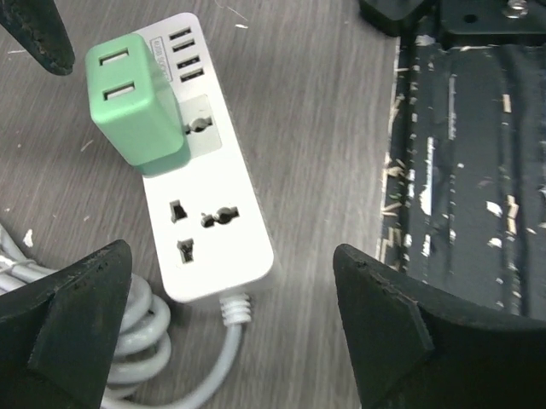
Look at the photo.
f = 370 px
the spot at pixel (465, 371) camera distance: 6.7 centimeters
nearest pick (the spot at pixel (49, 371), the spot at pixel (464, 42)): The spot at pixel (49, 371)
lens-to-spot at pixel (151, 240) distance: 19.1 centimeters
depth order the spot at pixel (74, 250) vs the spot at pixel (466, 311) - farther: The spot at pixel (74, 250)
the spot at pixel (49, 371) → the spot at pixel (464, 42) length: 23.5 centimeters
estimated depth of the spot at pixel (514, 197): 17.7 centimeters
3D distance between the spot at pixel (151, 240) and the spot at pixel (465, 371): 15.8 centimeters
